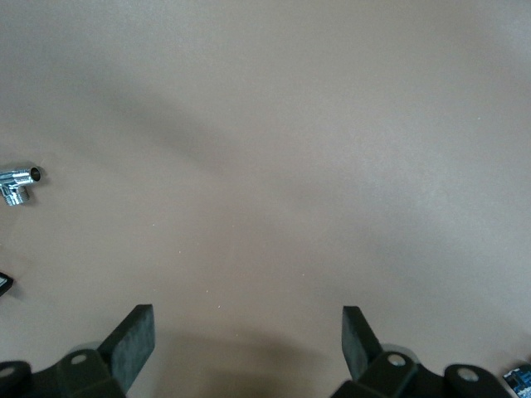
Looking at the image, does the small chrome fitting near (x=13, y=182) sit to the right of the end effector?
no
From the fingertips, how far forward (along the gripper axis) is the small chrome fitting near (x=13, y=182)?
0.161 m
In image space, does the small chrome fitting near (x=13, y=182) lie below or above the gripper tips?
above
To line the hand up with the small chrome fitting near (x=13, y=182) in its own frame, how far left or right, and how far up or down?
left: 0.245 m; up: 0.069 m
